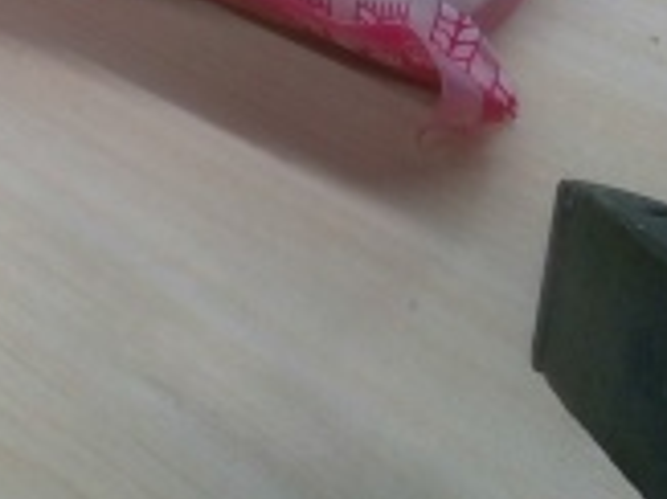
Query: In terms of distance from the camera, does pixel (664, 443) exceed pixel (362, 222)? Write 1 for yes and 0 for no.
Result: 0
Query: What's nearer the camera in this picture, pixel (628, 304) or pixel (394, 366)?
Result: pixel (628, 304)
Query: How far off is pixel (263, 30) from whoever took this picture? No need to be exact.
Result: 18 centimetres
Query: Estimate how far from the lens pixel (161, 325) is. No need to be exact.
Result: 15 centimetres
